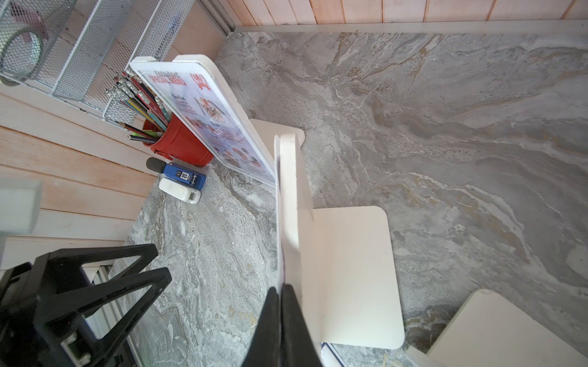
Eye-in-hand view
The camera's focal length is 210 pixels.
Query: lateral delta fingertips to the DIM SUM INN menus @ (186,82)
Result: Centering the tool tip on the DIM SUM INN menus @ (186,82) calls for a sideways translation of 106 mm to the left.
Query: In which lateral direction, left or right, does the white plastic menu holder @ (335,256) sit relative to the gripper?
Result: To center on the white plastic menu holder @ (335,256), the arm must translate right.
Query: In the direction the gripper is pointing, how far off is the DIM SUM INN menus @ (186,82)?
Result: Only counting the approach direction, the DIM SUM INN menus @ (186,82) is forward of the fingertip plane by 174 mm.
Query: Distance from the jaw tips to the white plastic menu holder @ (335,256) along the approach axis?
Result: The approach-axis offset between the TCP and the white plastic menu holder @ (335,256) is 147 mm.
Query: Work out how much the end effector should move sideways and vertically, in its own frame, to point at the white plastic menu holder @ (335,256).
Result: Aligning the claw with the white plastic menu holder @ (335,256) in the gripper's frame takes 67 mm to the right and 124 mm down.
